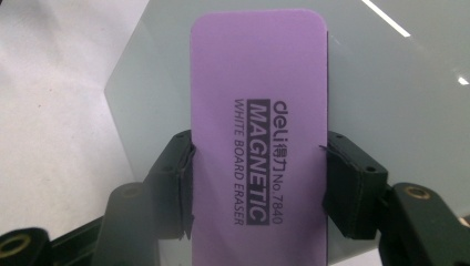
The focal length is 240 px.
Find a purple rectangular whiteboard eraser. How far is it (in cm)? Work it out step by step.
Location: (259, 49)
Endpoints: (192, 137), (326, 137)
Apparent size = 326 - 192 = 134 px
Real size ≈ 4.8 cm
Depth = focal length · real size / apparent size = 240 · 4.8 / 134 = 8.6 cm
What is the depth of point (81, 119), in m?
0.222
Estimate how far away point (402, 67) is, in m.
0.101
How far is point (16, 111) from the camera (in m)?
0.204
